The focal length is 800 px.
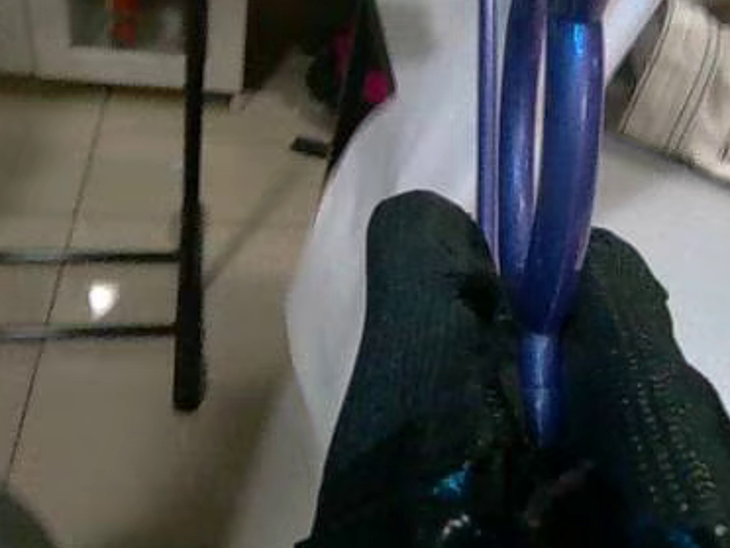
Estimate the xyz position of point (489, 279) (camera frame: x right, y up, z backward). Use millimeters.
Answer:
(12, -1, -79)

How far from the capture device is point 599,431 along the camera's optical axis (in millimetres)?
63

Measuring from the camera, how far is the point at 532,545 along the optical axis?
6.3 cm

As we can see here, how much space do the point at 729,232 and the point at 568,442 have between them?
35.3 centimetres

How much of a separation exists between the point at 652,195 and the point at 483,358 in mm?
351

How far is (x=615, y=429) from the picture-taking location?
0.062 meters

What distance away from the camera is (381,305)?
0.247 feet

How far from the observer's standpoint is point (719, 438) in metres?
0.061

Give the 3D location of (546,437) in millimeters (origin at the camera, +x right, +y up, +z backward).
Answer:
(16, -14, -69)

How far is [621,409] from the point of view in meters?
0.063

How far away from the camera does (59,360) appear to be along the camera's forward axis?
1.110 m

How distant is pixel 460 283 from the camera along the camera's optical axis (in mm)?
76

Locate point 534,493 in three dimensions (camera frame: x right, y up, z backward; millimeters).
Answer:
(13, -17, -64)

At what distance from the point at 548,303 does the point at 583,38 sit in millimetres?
24

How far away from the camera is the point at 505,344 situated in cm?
7.1
